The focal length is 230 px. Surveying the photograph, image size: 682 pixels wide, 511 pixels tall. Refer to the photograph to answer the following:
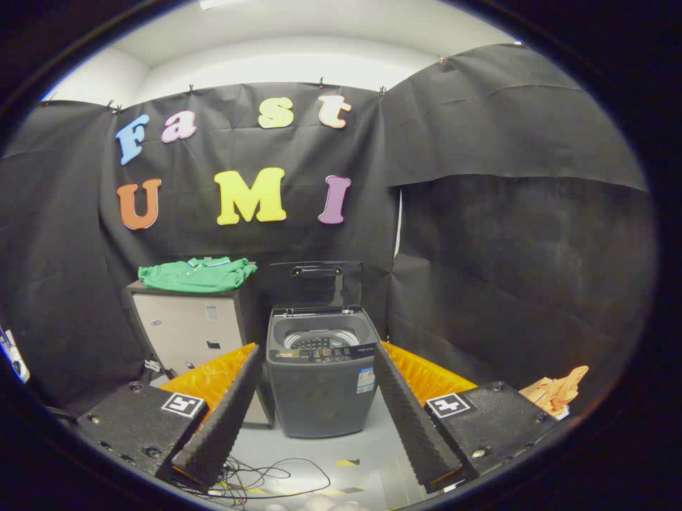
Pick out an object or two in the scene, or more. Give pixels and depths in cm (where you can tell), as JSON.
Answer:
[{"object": "folded green shirt", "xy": [197, 275], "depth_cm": 60.1}, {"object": "drum", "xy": [321, 337], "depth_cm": 81.5}, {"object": "grey top-loading washing machine", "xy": [321, 387], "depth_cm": 59.4}, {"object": "beige cabinet", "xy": [188, 329], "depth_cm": 51.1}, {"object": "orange cloth", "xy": [558, 389]}]

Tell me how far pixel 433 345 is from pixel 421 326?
0.442 ft

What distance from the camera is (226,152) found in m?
0.94

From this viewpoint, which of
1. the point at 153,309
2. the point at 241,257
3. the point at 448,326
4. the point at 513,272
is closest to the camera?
the point at 153,309

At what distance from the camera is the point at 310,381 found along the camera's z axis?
58.2 cm

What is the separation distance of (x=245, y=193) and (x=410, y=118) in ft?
3.04

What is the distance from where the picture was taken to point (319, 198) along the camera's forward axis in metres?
1.14

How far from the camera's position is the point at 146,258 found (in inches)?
36.49

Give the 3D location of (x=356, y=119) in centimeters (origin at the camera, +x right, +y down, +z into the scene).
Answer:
(11.0, -88.5, 107.9)

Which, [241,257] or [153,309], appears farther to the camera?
[241,257]

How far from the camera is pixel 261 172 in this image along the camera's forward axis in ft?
3.35

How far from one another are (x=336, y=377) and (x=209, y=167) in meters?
1.19

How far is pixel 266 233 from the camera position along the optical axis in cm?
110.6

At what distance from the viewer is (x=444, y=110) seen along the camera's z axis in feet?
2.21

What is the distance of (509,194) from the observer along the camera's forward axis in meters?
0.59

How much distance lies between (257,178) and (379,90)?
101.5cm

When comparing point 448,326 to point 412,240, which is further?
point 412,240

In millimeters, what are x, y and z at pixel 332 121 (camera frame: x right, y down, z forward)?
(-27, -837, 1043)
